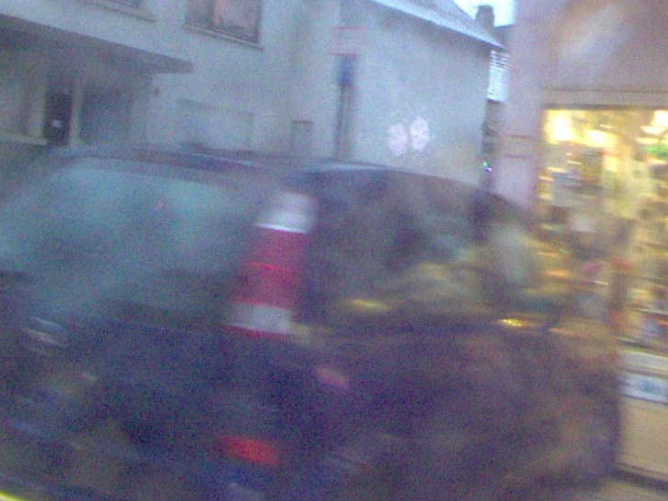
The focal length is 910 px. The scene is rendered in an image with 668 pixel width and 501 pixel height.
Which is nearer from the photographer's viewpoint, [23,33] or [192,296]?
[192,296]

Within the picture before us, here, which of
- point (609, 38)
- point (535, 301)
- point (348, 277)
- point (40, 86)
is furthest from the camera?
point (40, 86)

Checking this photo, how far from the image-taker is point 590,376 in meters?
4.56

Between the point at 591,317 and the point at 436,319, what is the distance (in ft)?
5.20

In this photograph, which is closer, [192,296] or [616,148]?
[192,296]

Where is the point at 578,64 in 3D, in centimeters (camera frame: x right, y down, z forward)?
(219, -161, 790)

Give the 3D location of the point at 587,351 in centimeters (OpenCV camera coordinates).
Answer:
(128, 50, 447)

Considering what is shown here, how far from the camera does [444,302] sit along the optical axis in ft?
10.4

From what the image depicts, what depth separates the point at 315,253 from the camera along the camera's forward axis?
2813 mm

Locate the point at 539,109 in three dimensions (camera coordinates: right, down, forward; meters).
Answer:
(1.89, -1.25, 8.17)

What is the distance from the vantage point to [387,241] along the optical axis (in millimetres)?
3085

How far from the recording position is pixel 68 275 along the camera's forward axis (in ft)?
10.6

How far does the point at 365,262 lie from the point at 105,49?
47.6 ft

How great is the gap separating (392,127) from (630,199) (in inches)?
487

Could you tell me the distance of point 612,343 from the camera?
495cm

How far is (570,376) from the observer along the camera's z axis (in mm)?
4304

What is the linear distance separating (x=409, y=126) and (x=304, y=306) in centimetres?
1966

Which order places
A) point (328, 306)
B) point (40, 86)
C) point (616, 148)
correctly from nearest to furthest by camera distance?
point (328, 306), point (616, 148), point (40, 86)

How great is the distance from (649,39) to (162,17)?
512 inches

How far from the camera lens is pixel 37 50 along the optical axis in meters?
17.1

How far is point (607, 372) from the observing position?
4913 millimetres

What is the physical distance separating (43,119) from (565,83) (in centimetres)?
1173

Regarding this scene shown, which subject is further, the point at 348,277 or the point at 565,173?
the point at 565,173
